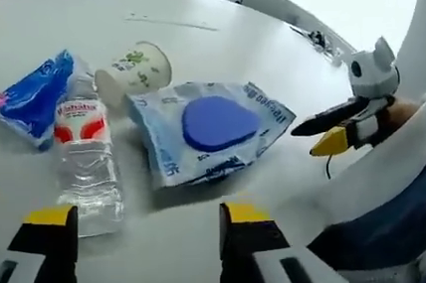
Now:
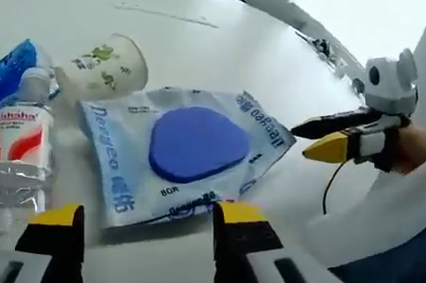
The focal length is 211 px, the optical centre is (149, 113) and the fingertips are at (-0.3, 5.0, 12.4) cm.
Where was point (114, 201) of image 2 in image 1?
[164, 167]
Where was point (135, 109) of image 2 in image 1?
[167, 100]
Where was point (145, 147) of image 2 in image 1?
[179, 127]
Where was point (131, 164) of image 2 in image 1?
[172, 139]
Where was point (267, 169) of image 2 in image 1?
[275, 139]
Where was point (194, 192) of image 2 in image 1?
[222, 157]
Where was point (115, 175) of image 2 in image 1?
[161, 148]
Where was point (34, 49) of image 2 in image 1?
[71, 58]
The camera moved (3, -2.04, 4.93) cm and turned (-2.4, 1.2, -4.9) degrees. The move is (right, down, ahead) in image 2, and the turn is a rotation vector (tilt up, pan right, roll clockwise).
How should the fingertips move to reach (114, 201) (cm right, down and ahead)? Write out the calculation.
Same point in image 1: (164, 167)
Lens distortion: too large to triangulate
Estimated depth ≈ 13.4 cm
Right of the camera ≈ -2.4 cm
Down from the camera ≈ 6.0 cm
Offset = (right, down, depth) - fingertips = (-2.4, 6.0, 13.4) - (-0.3, 5.0, 12.4) = (-2.1, 1.0, 1.0) cm
Is that point where the fingertips would close? maybe
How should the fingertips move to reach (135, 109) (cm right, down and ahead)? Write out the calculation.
Same point in image 1: (167, 100)
Lens distortion: small
With the camera's turn undone = (167, 100) rotated by (2.4, -1.2, 4.9) degrees = (164, 93)
Parallax in x = 164 - 135 = 29 px
Pixels from centre = 164 - 149 = 15 px
Depth = (focal length * move right - pixels from centre * move ahead) / parallax = (211 * 3 - 15 * 4.93) / 29 = (633 - 73.95) / 29 = 559.05 / 29 = 19.3 cm
Right of the camera = (x - centre x) * depth / focal length = (135 - 149) * 19.3 / 211 = -1.3 cm
Down from the camera = (y - centre y) * depth / focal length = (109 - 113) * 19.3 / 211 = -0.4 cm
Offset = (right, down, depth) - fingertips = (-1.3, -0.4, 19.3) - (-0.3, 5.0, 12.4) = (-1.0, -5.4, 6.9) cm
Is that point where the fingertips would close? no
